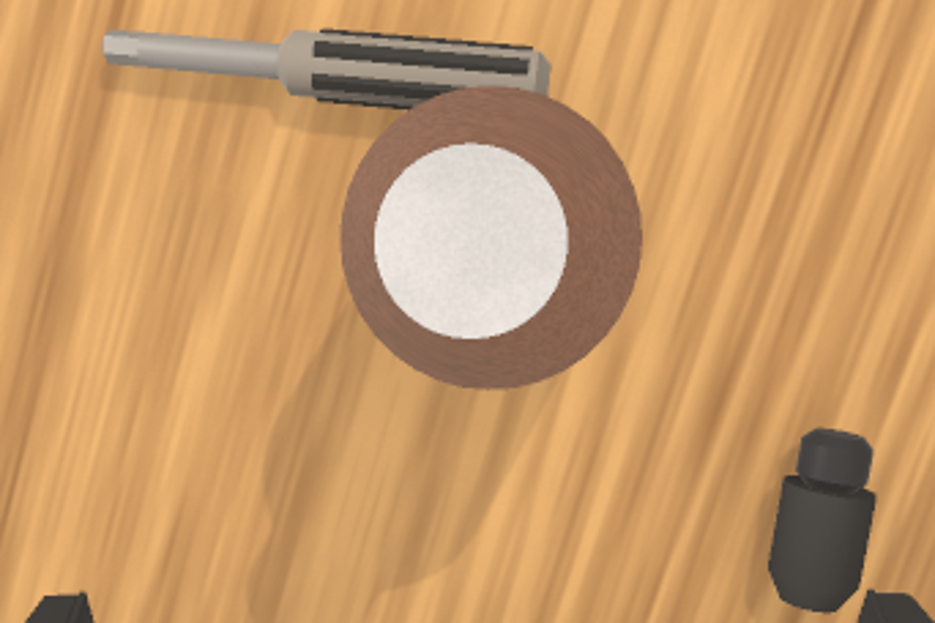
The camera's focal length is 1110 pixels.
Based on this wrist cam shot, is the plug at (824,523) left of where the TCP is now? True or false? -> False.
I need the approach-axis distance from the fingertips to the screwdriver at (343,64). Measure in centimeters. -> Approx. 19.0 cm.
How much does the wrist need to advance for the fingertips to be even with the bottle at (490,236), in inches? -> 2.6 in or so.
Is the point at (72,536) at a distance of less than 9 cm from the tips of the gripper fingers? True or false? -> False.
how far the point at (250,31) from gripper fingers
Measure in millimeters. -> The fingertips are 221 mm from the point at (250,31).
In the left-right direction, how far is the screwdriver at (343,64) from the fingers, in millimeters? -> 27 mm to the left.
